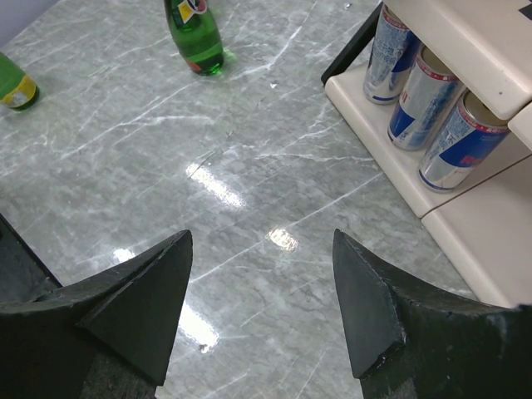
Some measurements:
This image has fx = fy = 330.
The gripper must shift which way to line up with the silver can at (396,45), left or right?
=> right
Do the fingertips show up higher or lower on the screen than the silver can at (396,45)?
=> lower
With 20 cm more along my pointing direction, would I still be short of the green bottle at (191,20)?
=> yes
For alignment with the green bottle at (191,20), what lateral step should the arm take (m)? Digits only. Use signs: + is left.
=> 0.107
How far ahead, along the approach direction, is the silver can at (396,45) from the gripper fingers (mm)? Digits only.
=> 270
